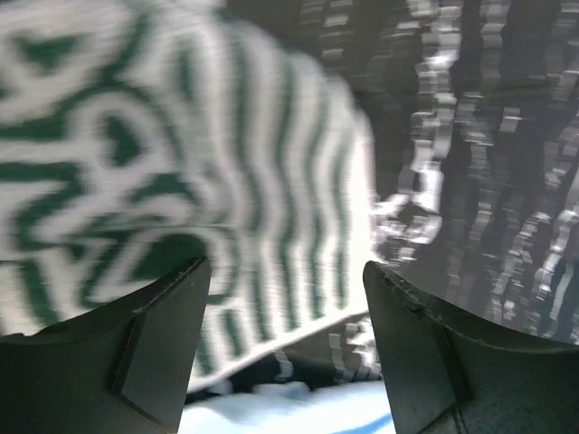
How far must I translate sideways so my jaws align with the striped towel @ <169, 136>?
Should be 1.8 in left.
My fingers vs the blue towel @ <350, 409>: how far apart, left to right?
I'd say 1.5 in right.
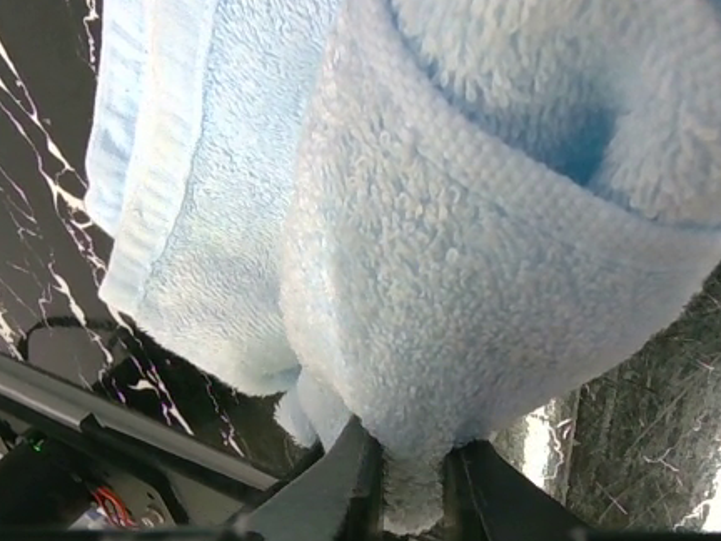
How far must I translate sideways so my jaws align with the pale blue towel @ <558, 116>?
Should be 0.8 in right.
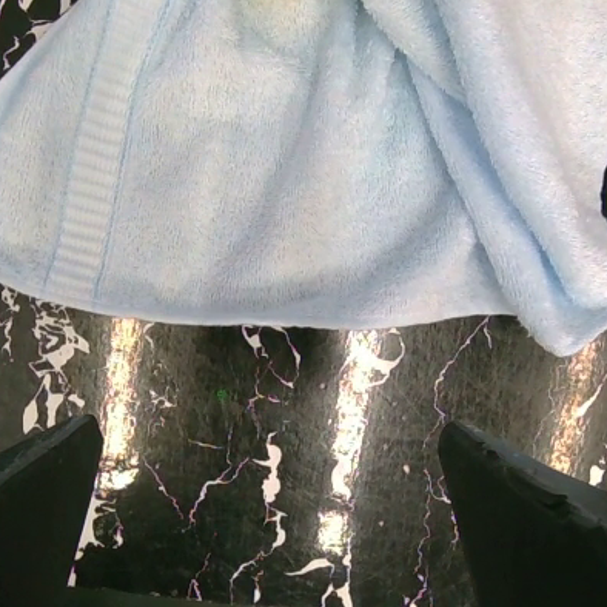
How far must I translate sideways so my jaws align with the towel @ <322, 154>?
Should be 0.8 in right.
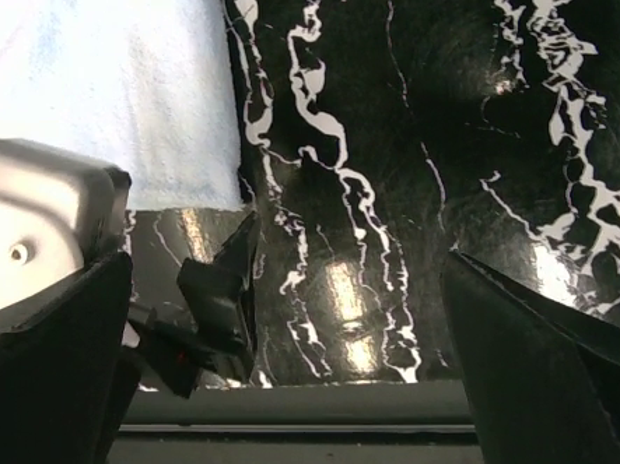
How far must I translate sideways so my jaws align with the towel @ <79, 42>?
Should be 5.6 in left.
